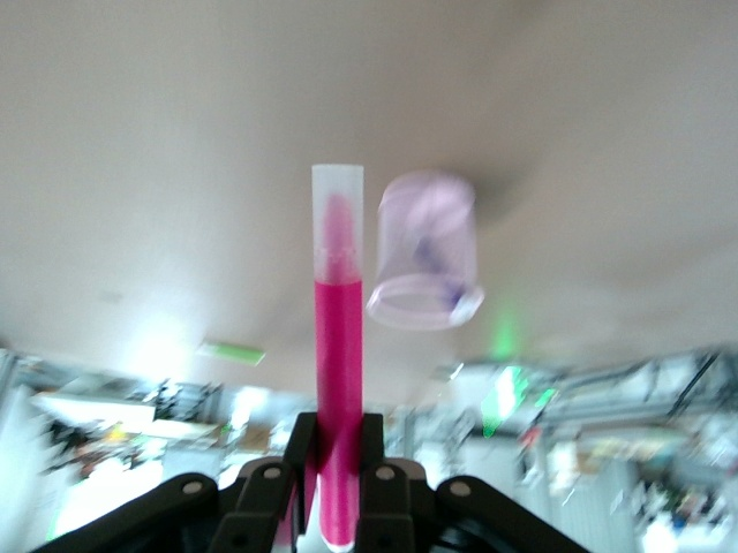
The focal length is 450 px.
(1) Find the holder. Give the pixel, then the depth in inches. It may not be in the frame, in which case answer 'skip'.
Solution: column 427, row 249, 13.7 inches
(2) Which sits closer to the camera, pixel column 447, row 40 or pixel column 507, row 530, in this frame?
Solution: Pixel column 507, row 530
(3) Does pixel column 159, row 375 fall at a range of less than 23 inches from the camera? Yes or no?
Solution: No
